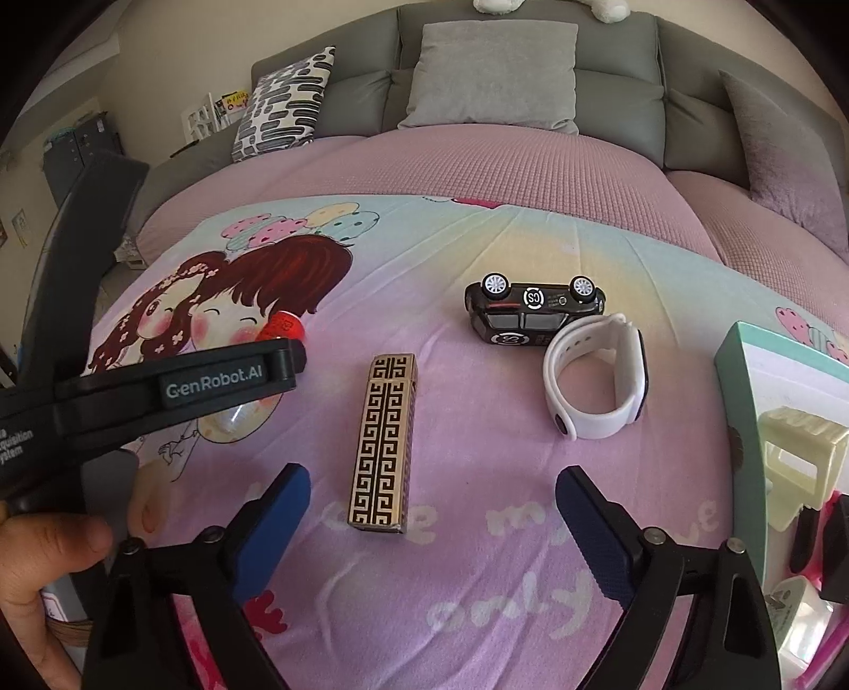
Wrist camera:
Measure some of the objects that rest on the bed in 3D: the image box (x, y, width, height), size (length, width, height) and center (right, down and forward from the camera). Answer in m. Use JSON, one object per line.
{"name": "white smartwatch", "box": [543, 314, 105, 126], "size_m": [0.056, 0.043, 0.030], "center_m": [0.074, 0.011, 0.130]}
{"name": "black toy car", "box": [465, 273, 140, 73], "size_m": [0.069, 0.024, 0.030], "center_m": [0.055, -0.014, 0.156]}

